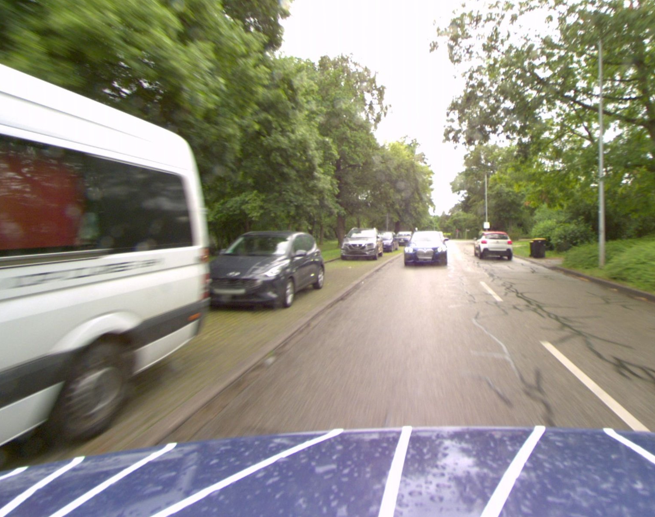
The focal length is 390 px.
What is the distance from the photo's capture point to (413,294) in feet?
32.2

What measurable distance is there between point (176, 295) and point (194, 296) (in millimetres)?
305

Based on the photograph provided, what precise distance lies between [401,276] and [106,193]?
1117 centimetres

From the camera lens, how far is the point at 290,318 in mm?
7697

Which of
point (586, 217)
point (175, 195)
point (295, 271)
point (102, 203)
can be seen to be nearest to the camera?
point (102, 203)

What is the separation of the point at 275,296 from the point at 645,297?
27.2 feet

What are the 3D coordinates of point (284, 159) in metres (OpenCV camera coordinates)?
(-1.21, -3.19, 12.99)

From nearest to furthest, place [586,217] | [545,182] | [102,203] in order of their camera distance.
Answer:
[102,203] → [545,182] → [586,217]

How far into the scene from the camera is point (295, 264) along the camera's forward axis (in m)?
8.57

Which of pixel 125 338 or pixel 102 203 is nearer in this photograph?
pixel 102 203

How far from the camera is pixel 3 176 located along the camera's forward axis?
280cm

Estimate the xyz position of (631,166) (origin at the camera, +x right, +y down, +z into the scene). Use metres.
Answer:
(9.87, -2.95, 10.85)

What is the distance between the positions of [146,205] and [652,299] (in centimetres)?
988

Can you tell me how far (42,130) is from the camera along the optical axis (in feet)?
9.97

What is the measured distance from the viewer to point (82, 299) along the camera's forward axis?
3.22 meters

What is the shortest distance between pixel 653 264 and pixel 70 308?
1155 cm

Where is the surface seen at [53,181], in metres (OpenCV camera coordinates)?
(-1.78, -0.54, 3.08)

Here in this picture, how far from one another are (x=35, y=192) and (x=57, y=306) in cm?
77

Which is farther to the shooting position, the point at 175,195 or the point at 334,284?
the point at 334,284

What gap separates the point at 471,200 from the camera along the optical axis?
187ft

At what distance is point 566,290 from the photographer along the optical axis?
10061mm

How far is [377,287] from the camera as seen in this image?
36.9ft

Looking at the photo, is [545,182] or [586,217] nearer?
[545,182]
